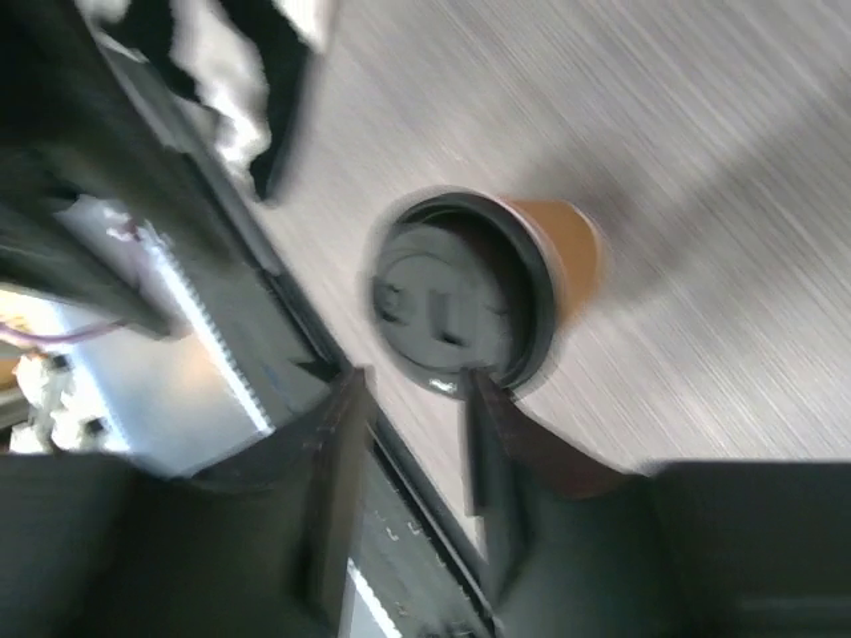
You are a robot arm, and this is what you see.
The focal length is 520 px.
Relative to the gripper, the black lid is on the right.
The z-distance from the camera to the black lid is 192 mm.
